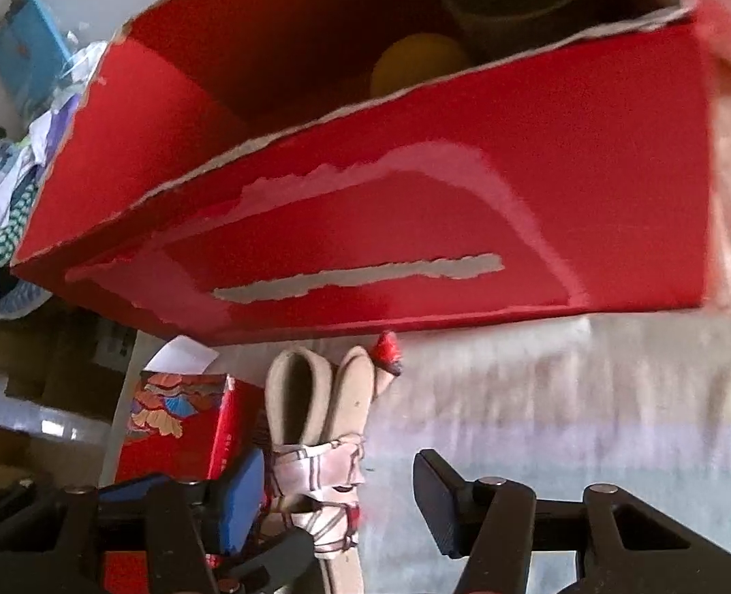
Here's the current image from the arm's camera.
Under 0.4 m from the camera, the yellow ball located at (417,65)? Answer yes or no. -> Yes.
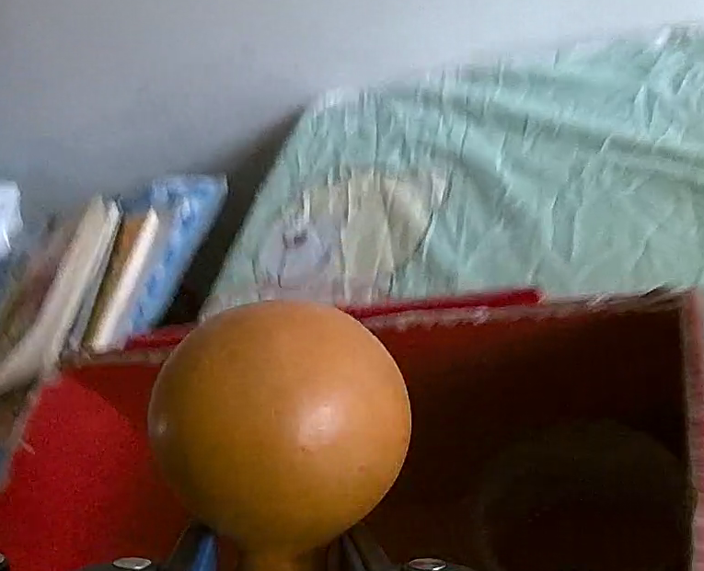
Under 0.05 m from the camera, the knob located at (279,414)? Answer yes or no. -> No.
